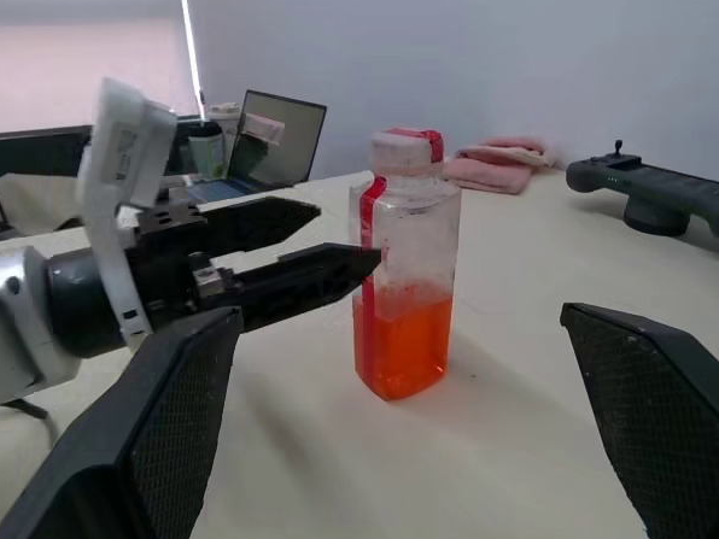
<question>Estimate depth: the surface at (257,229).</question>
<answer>Approximately 26.1 cm.</answer>
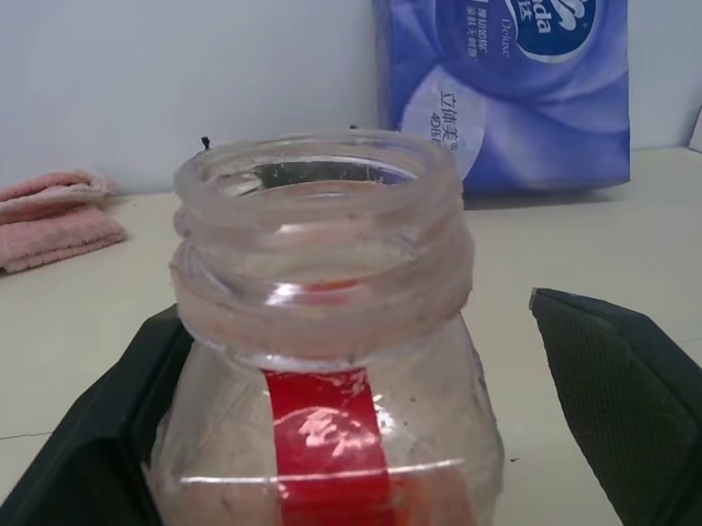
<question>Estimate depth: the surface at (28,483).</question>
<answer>Approximately 5.4 cm.</answer>
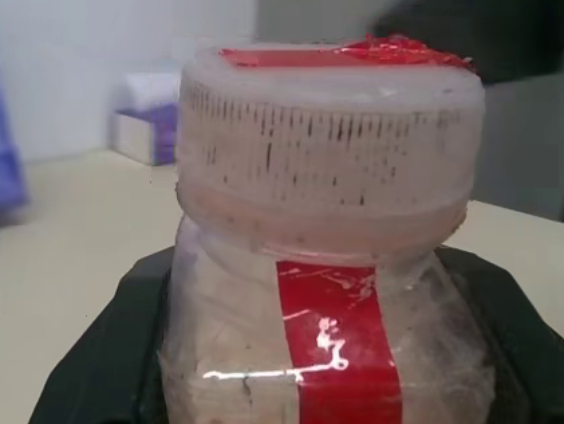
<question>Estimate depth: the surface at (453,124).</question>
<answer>Approximately 5.9 cm.</answer>
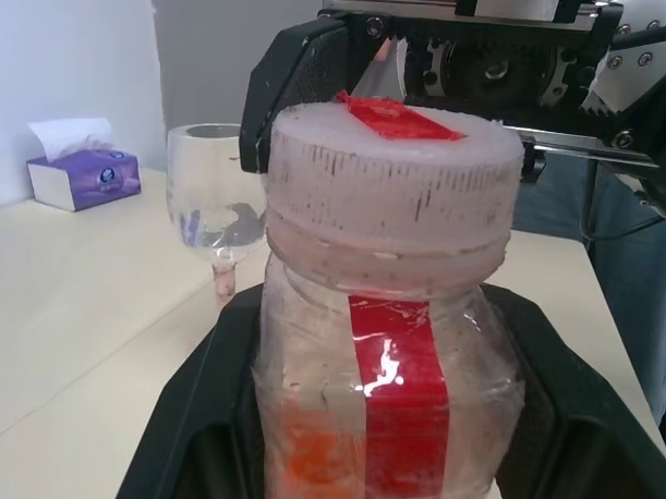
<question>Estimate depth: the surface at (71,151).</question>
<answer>Approximately 60.3 cm.</answer>
